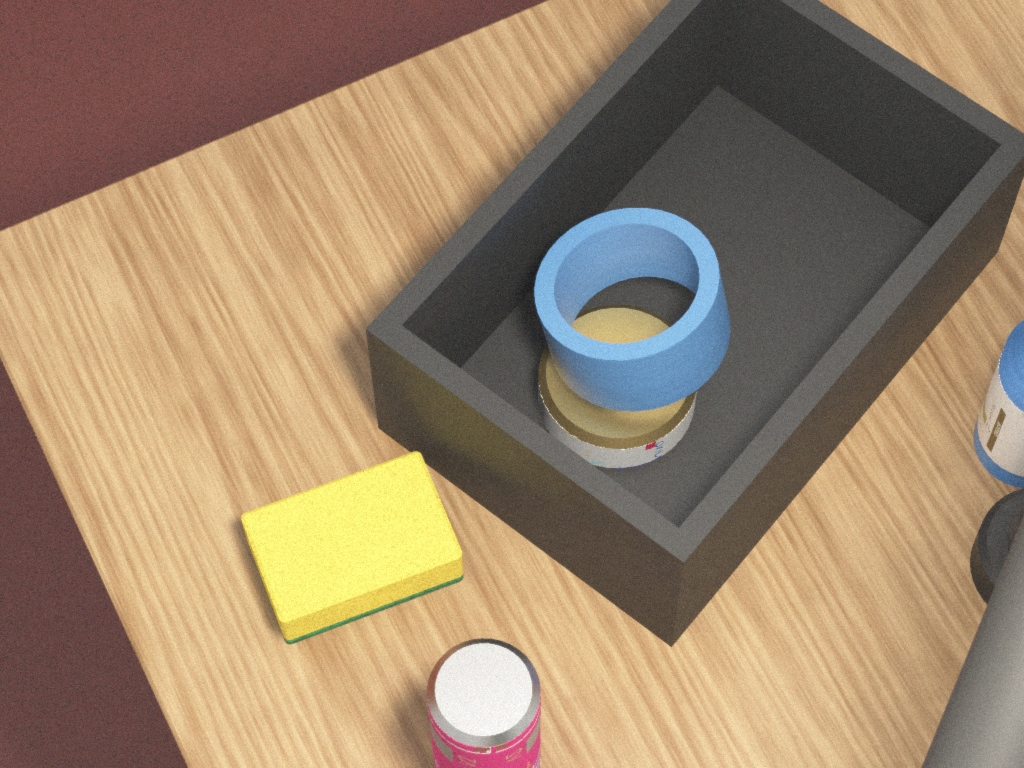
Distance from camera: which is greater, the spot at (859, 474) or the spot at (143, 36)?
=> spot at (143, 36)
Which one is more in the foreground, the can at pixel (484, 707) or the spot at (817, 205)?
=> can at pixel (484, 707)
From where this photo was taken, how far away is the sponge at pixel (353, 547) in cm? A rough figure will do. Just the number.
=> 134
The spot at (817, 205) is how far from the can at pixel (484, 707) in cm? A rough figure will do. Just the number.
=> 41
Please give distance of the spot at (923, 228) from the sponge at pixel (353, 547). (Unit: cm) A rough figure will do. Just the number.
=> 37
